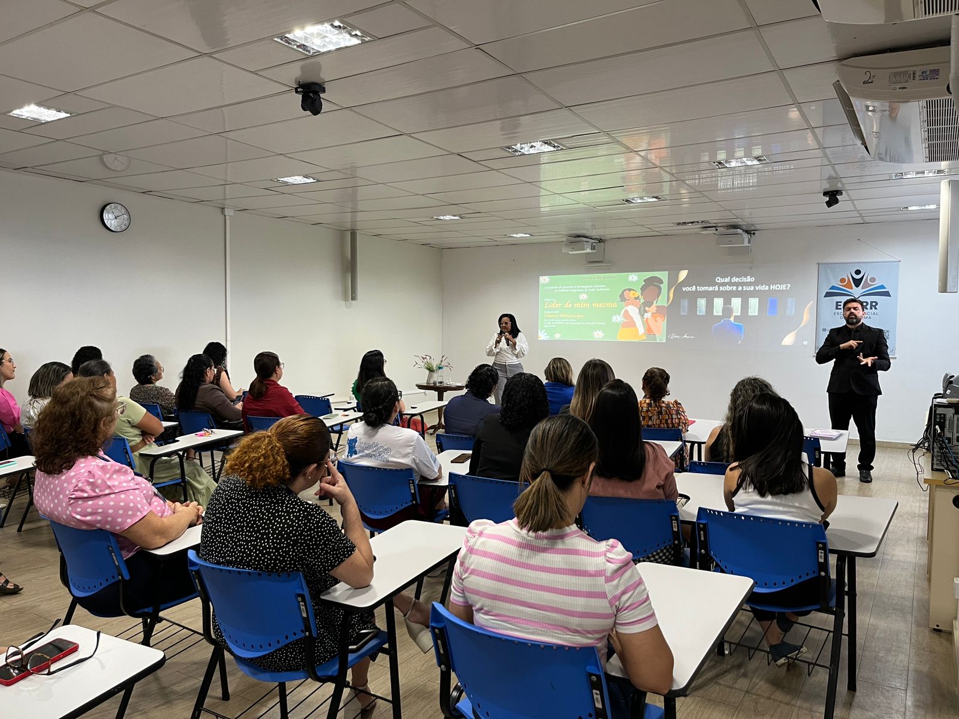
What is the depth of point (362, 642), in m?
2.088
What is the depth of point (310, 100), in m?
3.461
